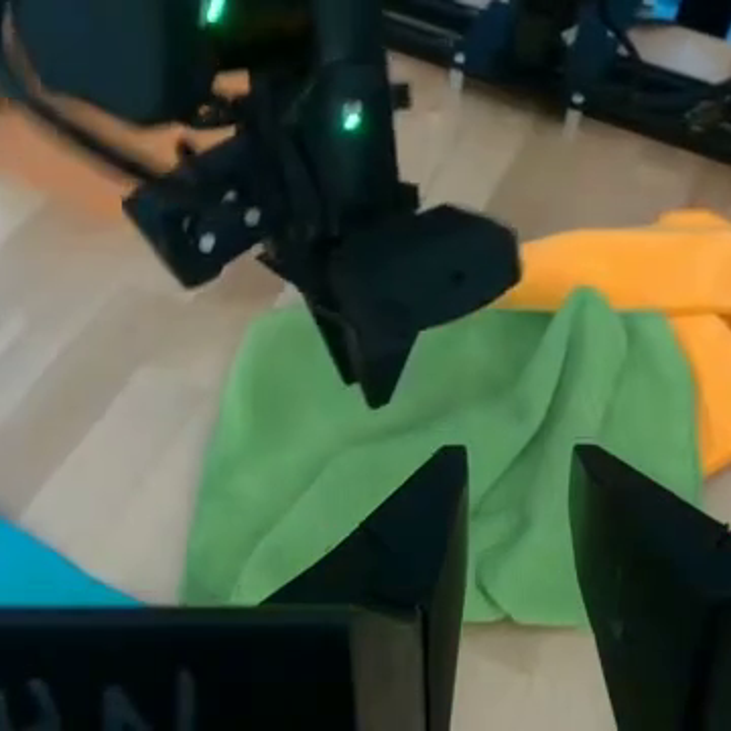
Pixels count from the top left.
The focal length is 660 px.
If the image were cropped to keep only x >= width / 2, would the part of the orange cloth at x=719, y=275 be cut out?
no
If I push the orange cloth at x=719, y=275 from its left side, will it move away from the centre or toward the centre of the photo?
away from the centre
